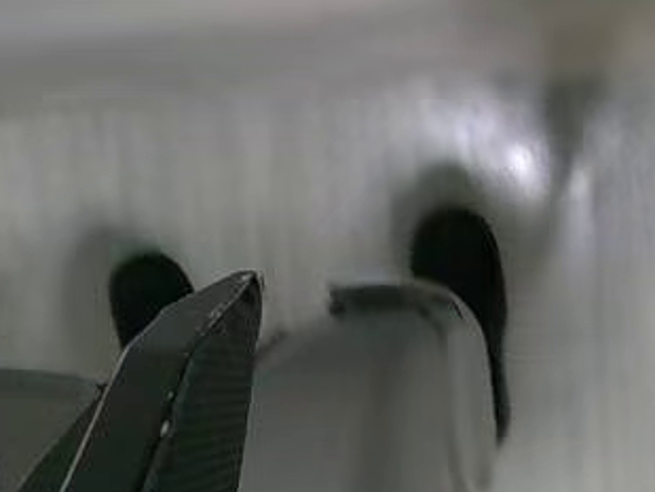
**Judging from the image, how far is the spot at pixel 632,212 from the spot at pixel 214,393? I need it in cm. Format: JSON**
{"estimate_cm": 56}

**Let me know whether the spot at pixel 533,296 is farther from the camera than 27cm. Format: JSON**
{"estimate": true}

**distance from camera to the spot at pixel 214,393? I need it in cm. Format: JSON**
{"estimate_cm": 9}

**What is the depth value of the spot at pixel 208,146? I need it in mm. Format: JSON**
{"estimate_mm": 657}

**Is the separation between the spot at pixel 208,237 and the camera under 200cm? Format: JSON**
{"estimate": true}

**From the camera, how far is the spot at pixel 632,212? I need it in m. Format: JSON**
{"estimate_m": 0.60}

